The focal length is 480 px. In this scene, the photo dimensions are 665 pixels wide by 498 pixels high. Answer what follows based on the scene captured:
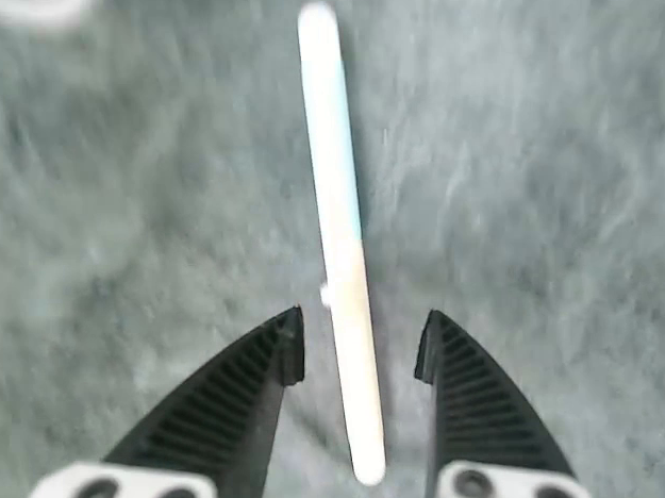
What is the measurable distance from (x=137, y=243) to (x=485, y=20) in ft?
0.409

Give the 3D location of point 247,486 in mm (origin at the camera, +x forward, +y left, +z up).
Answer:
(89, 16, -44)

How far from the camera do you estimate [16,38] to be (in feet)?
0.471

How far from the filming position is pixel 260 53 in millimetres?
141

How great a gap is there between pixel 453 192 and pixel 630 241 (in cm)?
5.8

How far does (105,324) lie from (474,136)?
5.20 inches

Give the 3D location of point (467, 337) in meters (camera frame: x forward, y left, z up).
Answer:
(0.117, -0.033, -0.022)

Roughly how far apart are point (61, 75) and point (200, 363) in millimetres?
99

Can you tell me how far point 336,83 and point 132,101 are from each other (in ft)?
0.203

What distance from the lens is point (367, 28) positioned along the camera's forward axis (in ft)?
0.454

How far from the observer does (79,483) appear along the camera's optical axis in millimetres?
71

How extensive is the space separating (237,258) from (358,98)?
62mm

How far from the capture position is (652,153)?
0.143 m

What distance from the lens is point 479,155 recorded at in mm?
145

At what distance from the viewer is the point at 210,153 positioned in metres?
0.148

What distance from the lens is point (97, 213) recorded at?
15.3 cm

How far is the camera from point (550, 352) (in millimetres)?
157

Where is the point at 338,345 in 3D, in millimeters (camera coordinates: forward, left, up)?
(151, -2, -30)
